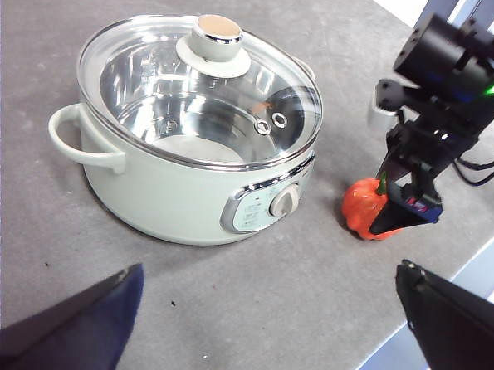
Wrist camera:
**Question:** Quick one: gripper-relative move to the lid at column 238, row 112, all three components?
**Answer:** left 4.2 centimeters; up 0.6 centimeters; forward 37.2 centimeters

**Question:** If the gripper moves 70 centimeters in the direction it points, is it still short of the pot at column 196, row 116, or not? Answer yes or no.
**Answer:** no

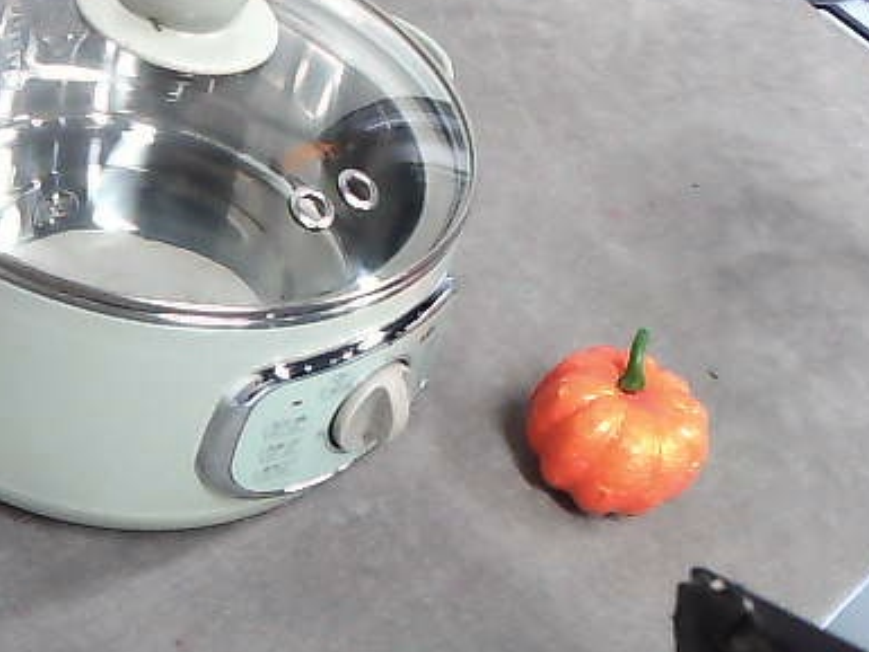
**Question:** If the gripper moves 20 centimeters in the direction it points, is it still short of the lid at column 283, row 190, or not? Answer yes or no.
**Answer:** yes

